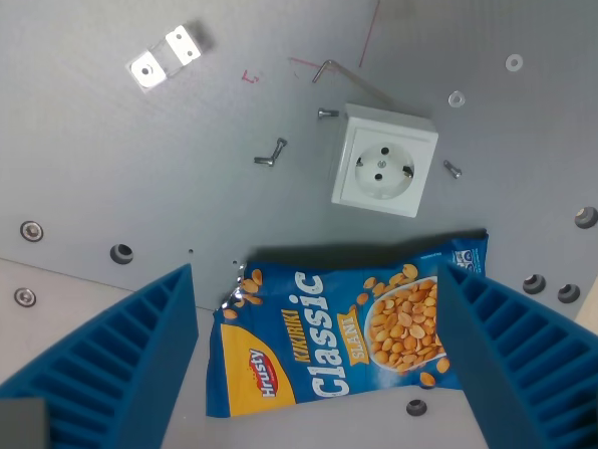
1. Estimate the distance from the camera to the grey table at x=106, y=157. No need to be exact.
approx. 465 millimetres
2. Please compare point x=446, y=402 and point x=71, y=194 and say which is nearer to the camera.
point x=71, y=194
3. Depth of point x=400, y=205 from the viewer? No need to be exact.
approx. 436 millimetres
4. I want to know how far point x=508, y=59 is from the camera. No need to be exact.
approx. 436 millimetres
